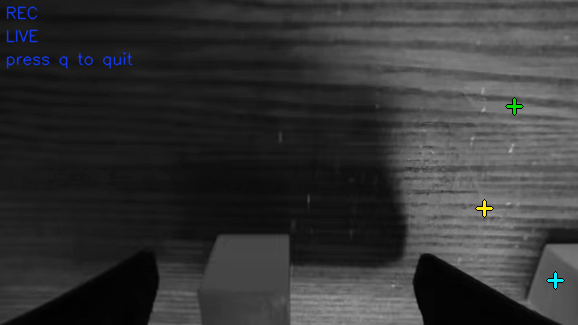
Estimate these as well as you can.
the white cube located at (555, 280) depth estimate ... 3.9 in
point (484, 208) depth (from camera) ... 3.9 in
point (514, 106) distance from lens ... 3.5 in
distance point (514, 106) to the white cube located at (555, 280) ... 2.5 in
